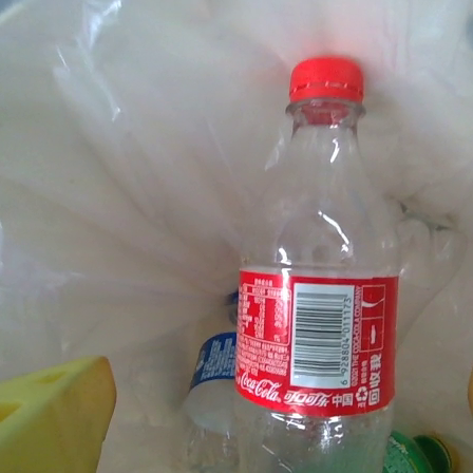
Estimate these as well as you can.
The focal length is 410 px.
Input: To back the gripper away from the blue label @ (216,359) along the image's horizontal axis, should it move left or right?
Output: right
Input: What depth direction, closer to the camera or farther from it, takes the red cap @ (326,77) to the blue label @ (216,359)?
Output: farther
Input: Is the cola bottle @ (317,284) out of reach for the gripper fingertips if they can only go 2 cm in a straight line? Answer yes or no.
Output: yes
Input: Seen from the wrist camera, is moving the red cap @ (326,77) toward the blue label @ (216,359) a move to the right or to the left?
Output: left
